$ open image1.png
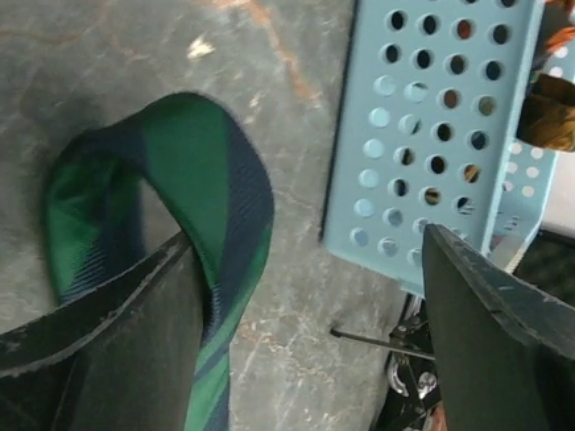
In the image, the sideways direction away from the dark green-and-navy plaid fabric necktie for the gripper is right.
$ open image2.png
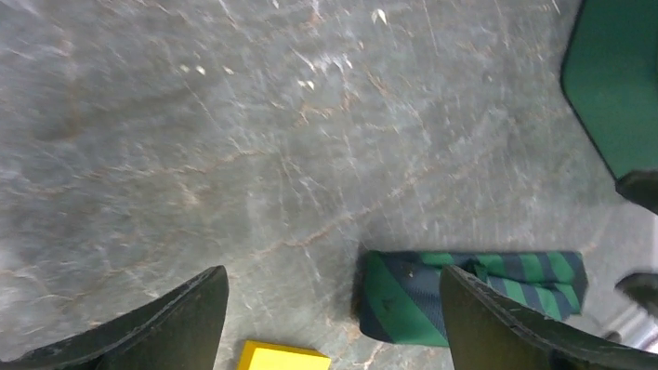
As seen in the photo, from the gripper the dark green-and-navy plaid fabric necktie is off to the right.
